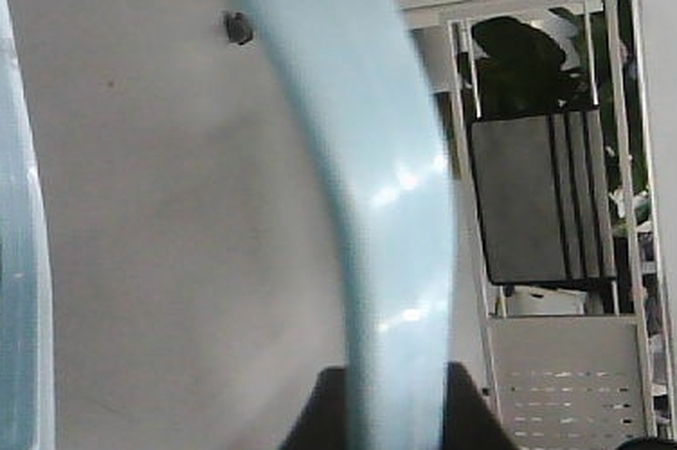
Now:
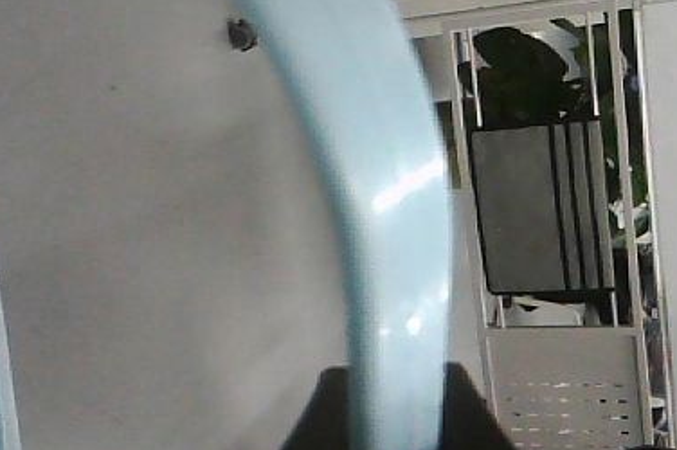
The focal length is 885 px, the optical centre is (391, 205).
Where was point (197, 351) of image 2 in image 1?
[199, 346]
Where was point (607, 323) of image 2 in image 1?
[609, 311]
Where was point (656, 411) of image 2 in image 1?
[658, 399]
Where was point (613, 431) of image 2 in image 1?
[615, 419]
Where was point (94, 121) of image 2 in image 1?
[92, 117]
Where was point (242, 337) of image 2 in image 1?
[243, 331]
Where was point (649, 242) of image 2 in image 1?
[649, 230]
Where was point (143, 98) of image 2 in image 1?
[140, 93]
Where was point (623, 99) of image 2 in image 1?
[622, 88]
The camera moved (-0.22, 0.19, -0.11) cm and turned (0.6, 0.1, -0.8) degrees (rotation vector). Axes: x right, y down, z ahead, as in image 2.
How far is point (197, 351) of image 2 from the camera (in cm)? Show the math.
Match in image 1: (199, 346)
Lens distortion: small
Corrected for the turn = (199, 346) rotated by (-0.6, -0.1, 0.8) degrees = (195, 353)
Parallax in x = 195 - 197 = -2 px, too small to triangulate
Estimated depth ≈ 161.2 cm
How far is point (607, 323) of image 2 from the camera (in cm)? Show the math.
Match in image 1: (609, 311)
Lens distortion: small
Corrected for the turn = (609, 311) rotated by (-0.6, -0.1, 0.8) degrees = (606, 323)
Parallax in x = 606 - 607 = -1 px, too small to triangulate
Estimated depth ≈ 205.9 cm
